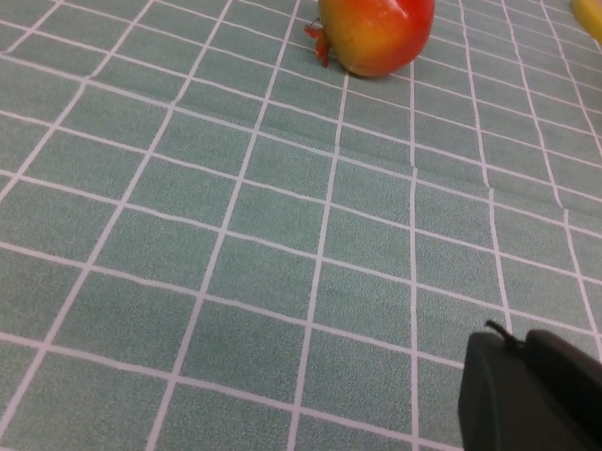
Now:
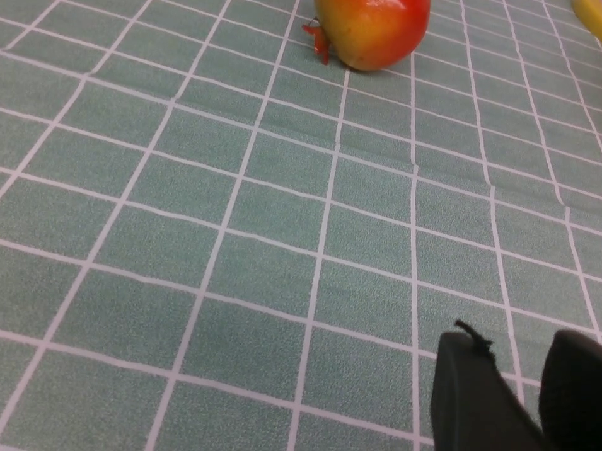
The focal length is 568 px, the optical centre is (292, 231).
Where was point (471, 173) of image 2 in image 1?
[470, 175]
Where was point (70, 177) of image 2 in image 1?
[70, 180]
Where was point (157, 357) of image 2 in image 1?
[157, 359]
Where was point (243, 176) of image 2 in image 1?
[243, 178]
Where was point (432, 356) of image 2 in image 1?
[432, 358]
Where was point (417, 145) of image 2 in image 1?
[416, 148]
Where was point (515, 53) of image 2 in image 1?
[514, 56]
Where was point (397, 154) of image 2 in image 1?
[396, 157]
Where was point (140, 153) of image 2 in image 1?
[140, 155]
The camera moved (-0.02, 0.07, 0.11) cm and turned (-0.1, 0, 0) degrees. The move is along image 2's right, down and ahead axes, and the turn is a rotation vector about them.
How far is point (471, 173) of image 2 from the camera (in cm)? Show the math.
In image 1: (470, 175)
Lens distortion: small
Corrected for the turn = (470, 175) rotated by (0.1, 0, 0) degrees = (470, 174)
Shift in x = 470 - 471 = -1 px, too small to triangulate
Depth by eye: about 34.6 cm
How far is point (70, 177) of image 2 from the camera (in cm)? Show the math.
In image 1: (70, 180)
Lens distortion: small
Corrected for the turn = (70, 180) rotated by (0.1, 0, 0) degrees = (70, 179)
Shift in y = 179 - 177 = 2 px, too small to triangulate
Depth by eye: about 25.9 cm
